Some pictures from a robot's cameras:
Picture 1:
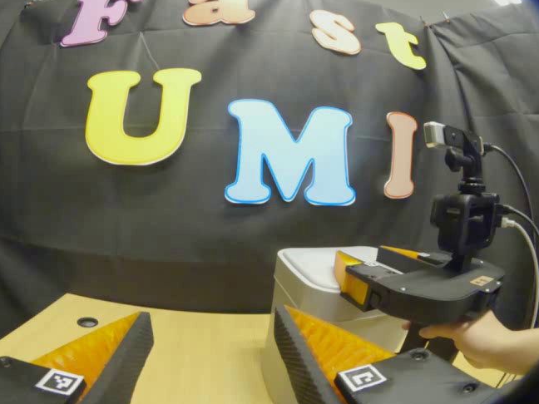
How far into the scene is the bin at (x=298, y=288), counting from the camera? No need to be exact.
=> around 33 centimeters
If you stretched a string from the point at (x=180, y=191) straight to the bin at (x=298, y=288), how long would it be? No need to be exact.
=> around 46 centimeters
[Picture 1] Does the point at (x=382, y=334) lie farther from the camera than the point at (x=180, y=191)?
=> no
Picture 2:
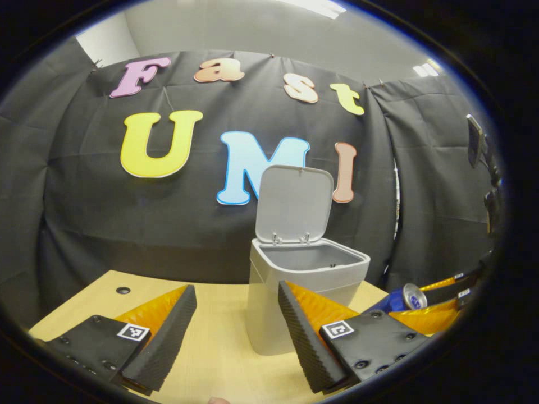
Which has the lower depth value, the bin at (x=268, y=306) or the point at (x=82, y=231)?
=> the bin at (x=268, y=306)
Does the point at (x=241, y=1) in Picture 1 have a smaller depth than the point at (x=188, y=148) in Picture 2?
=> no
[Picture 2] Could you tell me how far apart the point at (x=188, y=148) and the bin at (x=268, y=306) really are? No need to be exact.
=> around 63 centimeters
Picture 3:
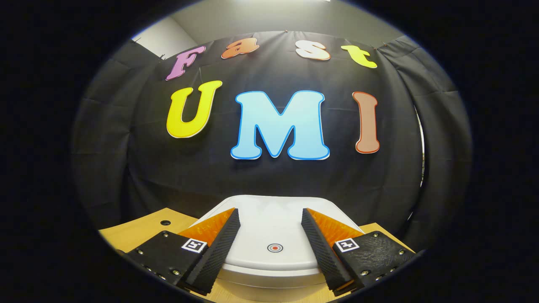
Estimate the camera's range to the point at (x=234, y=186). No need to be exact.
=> around 48 centimeters
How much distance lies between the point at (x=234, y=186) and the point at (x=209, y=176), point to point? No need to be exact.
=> around 11 centimeters
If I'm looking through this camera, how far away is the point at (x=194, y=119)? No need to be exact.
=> around 47 centimeters
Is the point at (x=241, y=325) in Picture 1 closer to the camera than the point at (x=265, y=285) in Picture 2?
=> no
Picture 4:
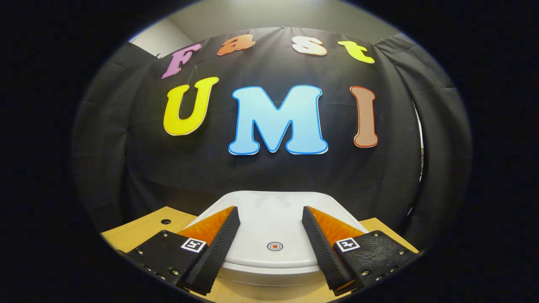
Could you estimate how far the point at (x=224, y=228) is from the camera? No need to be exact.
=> around 10 centimeters
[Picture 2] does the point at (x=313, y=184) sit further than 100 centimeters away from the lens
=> no
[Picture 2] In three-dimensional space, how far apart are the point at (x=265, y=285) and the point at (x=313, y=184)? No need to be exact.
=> around 31 centimeters
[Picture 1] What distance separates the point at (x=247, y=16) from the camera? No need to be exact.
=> around 71 centimeters
